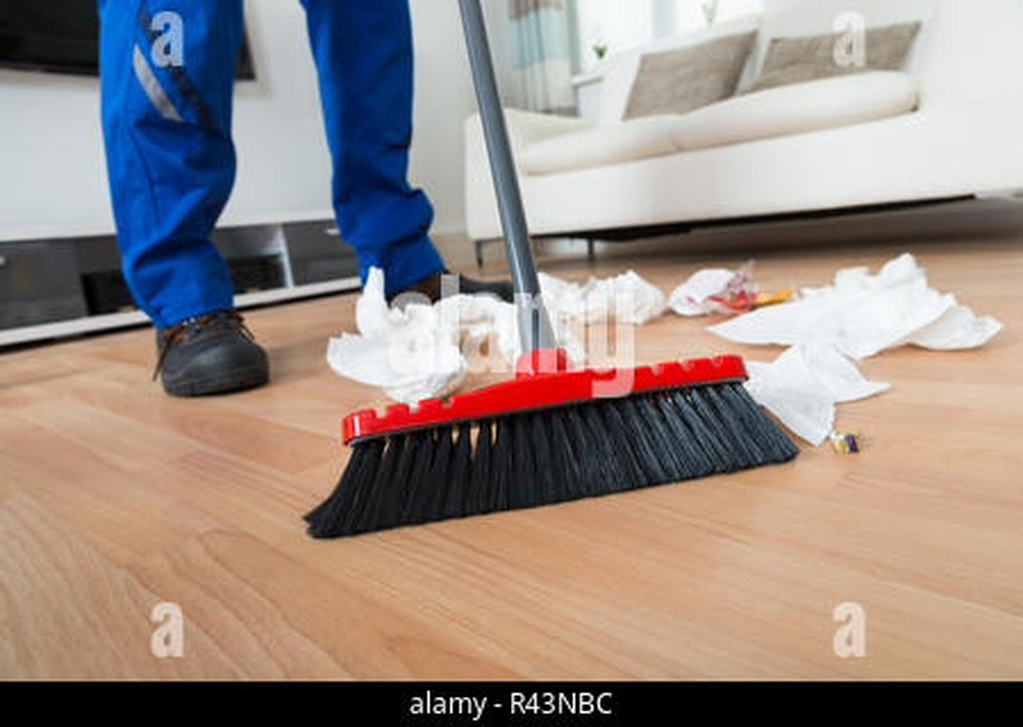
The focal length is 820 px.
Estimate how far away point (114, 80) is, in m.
1.017
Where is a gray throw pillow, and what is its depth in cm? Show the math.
Location: (824, 60)
Endpoints: (760, 73), (915, 39)
Size in pixels = √((915 - 760)² + (73 - 39)²) = 159 px
True size ≈ 42.4 cm
Distance from the camera = focal length × true size / size in pixels = 820 × 42.4 / 159 = 218.7 cm
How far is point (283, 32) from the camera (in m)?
2.807
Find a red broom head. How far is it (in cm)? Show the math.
Location: (539, 394)
Endpoints: (344, 425), (739, 357)
Size in pixels = √((739 - 344)² + (425 - 357)²) = 401 px
True size ≈ 33.3 cm
Distance from the camera = focal length × true size / size in pixels = 820 × 33.3 / 401 = 68.1 cm
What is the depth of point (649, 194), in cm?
209.2
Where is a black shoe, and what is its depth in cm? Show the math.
Location: (462, 287)
Endpoints: (387, 296), (512, 289)
Size in pixels = √((512 - 387)² + (296 - 289)²) = 125 px
True size ≈ 20.5 cm
Distance from the camera = focal length × true size / size in pixels = 820 × 20.5 / 125 = 134.5 cm
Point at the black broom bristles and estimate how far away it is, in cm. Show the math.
Location: (551, 460)
Endpoints: (305, 519), (774, 423)
Size in pixels = √((774 - 305)² + (519 - 423)²) = 479 px
True size ≈ 38.5 cm
Distance from the camera = focal length × true size / size in pixels = 820 × 38.5 / 479 = 65.9 cm
